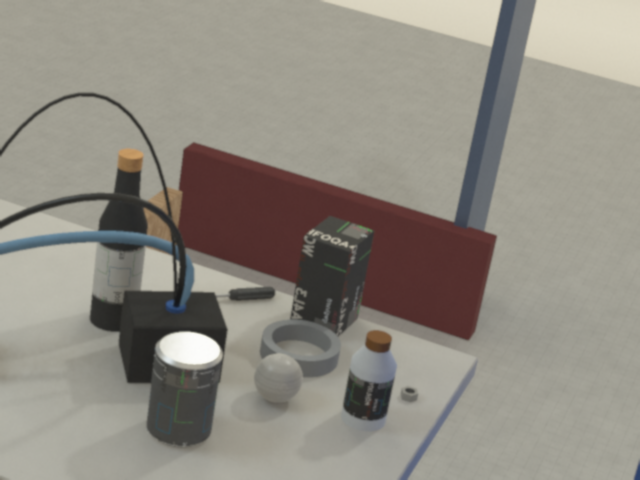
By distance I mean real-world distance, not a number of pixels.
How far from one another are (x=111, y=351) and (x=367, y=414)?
0.328 m

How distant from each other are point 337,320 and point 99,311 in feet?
0.992

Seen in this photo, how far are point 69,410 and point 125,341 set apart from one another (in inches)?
4.91

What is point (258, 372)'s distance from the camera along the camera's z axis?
1.748 meters

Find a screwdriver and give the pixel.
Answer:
[249,293]

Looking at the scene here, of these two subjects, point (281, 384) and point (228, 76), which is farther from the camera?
point (228, 76)

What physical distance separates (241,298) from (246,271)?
2.138m

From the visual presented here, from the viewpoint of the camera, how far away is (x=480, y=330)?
13.157 feet

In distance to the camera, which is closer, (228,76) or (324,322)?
(324,322)

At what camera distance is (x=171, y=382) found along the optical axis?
1.617 metres

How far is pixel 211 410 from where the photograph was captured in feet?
5.427

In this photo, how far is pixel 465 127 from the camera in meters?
5.363

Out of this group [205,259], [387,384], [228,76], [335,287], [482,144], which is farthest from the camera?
[228,76]

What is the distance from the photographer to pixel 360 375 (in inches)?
67.55

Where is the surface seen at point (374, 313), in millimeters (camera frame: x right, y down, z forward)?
(147, 198, 4004)

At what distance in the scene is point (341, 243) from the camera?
1877 mm

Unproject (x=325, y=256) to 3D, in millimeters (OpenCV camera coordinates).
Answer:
(7, 21, 1877)

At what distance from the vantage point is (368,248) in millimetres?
1927
